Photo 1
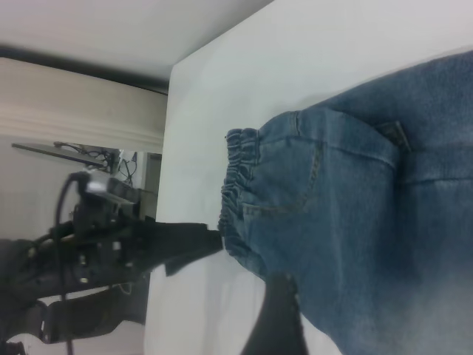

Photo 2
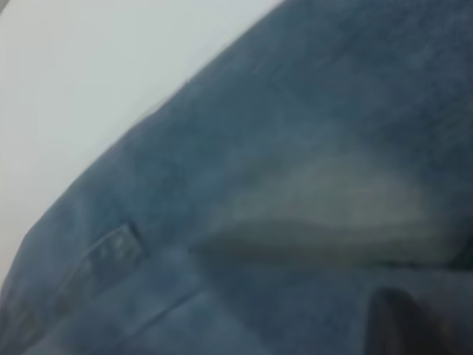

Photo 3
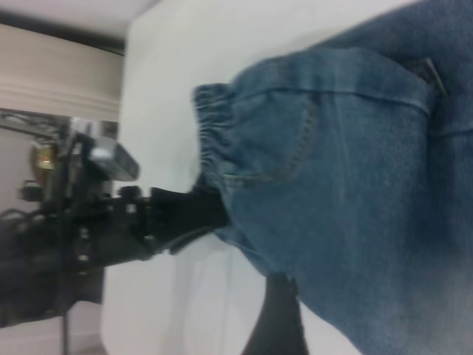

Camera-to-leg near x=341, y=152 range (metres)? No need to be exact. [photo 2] 0.24 meters.
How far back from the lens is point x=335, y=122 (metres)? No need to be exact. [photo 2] 0.24 meters.
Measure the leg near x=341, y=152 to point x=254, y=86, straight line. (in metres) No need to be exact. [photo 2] 0.05 meters.
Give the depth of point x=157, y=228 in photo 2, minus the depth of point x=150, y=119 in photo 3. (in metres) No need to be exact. -0.35 meters.
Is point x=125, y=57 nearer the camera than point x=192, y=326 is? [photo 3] No.
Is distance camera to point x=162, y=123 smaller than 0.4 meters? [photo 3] No.
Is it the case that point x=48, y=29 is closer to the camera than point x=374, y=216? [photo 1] No.
